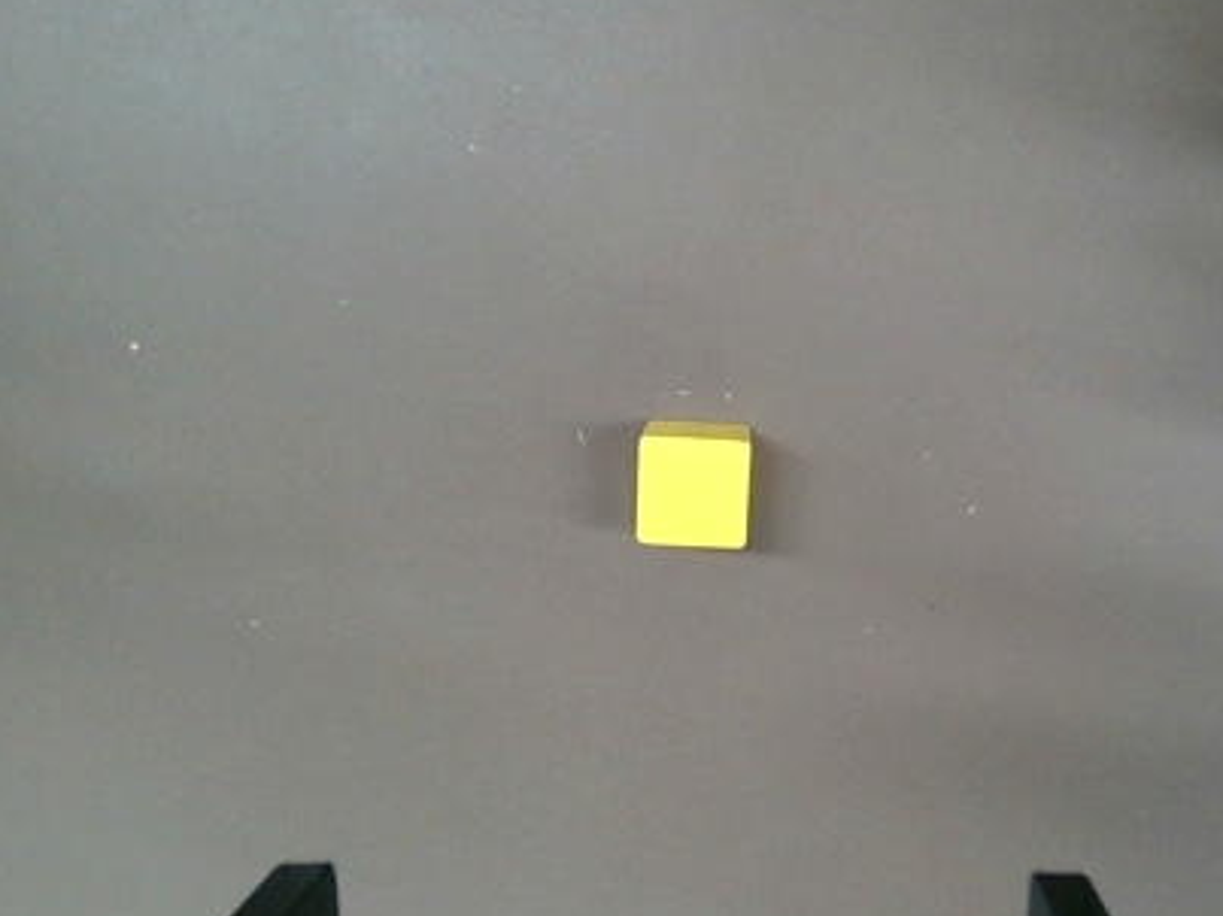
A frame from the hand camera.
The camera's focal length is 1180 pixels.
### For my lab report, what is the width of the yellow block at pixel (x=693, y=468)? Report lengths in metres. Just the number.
0.048

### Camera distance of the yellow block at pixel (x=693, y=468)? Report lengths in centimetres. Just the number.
51.9

